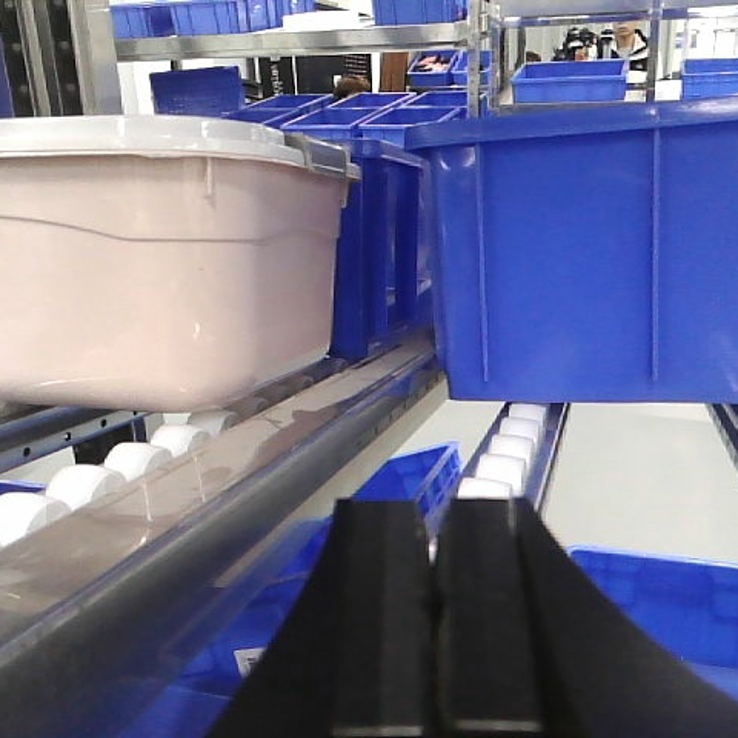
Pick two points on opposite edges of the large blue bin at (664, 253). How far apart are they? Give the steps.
Physical size ≈ 16.6 cm
Endpoints: (664, 103), (664, 400)
Apparent size = 400 - 103 = 297 px
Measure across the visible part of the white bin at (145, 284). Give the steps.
Physical size ≈ 14.8 cm
Endpoints: (145, 117), (145, 408)
Apparent size = 408 - 117 = 291 px
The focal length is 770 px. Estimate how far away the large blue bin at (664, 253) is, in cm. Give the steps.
Depth = focal length · physical size / apparent size = 770 · 16.6 / 297 = 43.0 cm
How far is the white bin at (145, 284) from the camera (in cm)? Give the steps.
Depth = focal length · physical size / apparent size = 770 · 14.8 / 291 = 39.2 cm
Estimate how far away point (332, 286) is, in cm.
52.5
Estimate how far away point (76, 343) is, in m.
0.400
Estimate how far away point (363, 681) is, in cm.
7.6
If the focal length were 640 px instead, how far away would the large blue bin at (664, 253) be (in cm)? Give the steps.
Depth = focal length · physical size / apparent size = 640 · 16.6 / 297 = 35.8 cm
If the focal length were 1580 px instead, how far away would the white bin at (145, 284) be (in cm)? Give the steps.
Depth = focal length · physical size / apparent size = 1580 · 14.8 / 291 = 80.4 cm
